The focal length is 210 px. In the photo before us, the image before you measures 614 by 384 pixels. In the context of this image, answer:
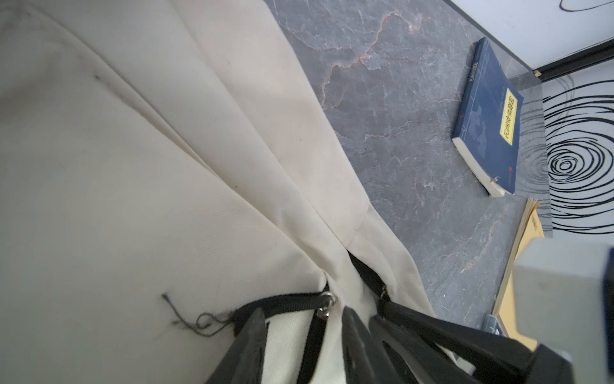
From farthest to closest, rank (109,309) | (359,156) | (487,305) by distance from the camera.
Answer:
1. (487,305)
2. (359,156)
3. (109,309)

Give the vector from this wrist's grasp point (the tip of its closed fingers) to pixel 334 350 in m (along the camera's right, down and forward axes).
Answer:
(0.015, 0.025, 0.015)

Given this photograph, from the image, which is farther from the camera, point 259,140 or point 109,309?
point 259,140

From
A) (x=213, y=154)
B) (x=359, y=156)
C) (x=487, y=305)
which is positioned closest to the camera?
(x=213, y=154)

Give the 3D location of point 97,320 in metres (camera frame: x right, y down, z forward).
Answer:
(-0.064, 0.037, 0.066)

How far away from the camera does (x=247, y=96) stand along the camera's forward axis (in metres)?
0.106

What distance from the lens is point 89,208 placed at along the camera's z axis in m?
0.069

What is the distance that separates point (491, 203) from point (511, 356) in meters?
0.288

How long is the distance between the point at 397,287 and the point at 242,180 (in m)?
0.141

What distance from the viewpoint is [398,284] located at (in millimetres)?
167

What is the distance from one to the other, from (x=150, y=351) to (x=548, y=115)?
2.772 feet

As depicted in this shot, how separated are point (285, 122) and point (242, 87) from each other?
0.087ft

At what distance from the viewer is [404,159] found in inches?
8.63

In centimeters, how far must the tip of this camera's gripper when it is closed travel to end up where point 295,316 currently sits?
1.2

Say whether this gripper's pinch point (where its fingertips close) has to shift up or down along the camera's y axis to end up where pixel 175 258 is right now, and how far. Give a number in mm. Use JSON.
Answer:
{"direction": "up", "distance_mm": 29}

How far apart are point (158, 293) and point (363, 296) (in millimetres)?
128

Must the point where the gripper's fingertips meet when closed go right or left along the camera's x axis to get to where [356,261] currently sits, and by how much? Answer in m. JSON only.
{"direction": "right", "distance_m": 0.036}

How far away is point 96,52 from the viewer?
2.85 inches

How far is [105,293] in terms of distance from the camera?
0.068 meters

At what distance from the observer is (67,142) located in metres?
0.069

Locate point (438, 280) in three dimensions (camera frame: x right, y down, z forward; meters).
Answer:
(0.151, 0.091, 0.242)

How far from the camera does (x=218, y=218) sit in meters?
0.090

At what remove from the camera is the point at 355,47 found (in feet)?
0.625

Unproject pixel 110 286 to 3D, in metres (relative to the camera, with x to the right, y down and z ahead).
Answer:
(-0.062, 0.028, 0.069)

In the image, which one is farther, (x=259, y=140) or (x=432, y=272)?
(x=432, y=272)

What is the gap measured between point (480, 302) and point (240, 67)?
0.386 metres

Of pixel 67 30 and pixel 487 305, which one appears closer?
pixel 67 30
